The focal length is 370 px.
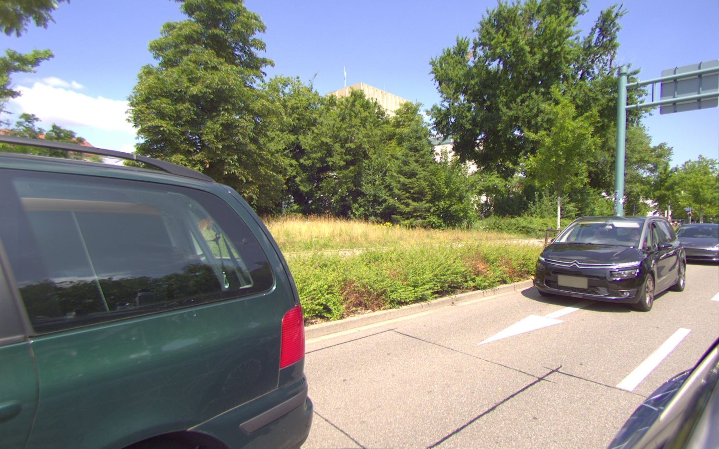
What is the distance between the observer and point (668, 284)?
7.13 meters

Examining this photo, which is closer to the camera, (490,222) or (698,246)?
(698,246)

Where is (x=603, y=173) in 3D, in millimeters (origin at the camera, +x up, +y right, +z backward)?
(4332, 23768, -35569)

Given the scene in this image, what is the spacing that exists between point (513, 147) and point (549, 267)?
30.3 meters

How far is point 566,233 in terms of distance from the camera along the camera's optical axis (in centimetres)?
798

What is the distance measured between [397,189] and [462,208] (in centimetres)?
404

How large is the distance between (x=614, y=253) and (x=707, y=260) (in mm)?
11639

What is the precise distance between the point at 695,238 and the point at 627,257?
35.0 ft

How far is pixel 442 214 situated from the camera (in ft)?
81.7

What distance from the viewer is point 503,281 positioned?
331 inches

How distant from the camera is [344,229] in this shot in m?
16.7

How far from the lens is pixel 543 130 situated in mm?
11446

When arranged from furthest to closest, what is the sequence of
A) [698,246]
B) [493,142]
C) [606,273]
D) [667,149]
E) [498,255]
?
1. [667,149]
2. [493,142]
3. [698,246]
4. [498,255]
5. [606,273]

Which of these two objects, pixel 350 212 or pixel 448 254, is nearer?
pixel 448 254

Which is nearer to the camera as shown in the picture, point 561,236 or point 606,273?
point 606,273

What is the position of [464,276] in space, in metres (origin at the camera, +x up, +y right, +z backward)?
(-1.15, 2.33, -7.89)

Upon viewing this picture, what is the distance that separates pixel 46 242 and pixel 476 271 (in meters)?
7.55

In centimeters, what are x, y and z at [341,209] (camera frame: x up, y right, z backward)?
(80, -101, -2809)

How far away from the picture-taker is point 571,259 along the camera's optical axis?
21.6 ft

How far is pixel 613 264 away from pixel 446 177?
1706cm

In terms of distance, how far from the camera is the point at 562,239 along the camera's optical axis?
758 cm

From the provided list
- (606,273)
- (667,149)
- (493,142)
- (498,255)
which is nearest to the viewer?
(606,273)

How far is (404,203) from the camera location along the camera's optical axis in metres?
23.3
